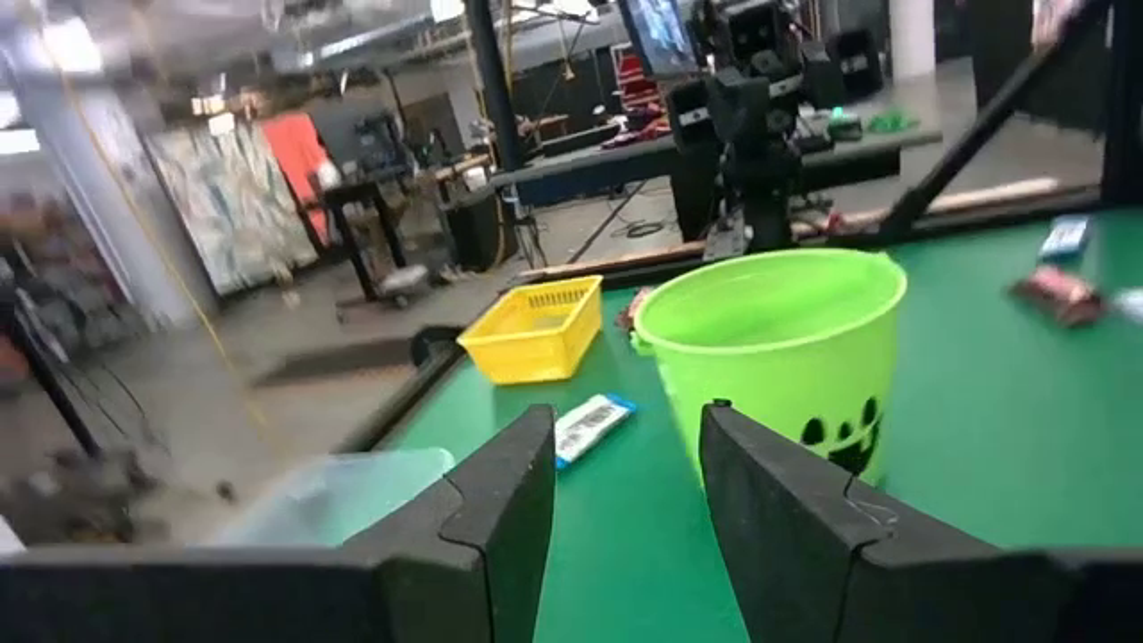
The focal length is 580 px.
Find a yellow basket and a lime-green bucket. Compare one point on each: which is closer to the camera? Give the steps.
Yellow basket: pixel (525, 342), depth ≈ 53.9 cm
Lime-green bucket: pixel (736, 358), depth ≈ 26.9 cm
Comparison: 26.9 < 53.9
Answer: lime-green bucket
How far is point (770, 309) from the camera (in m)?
0.395
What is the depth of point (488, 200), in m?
4.805
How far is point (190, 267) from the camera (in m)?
5.267
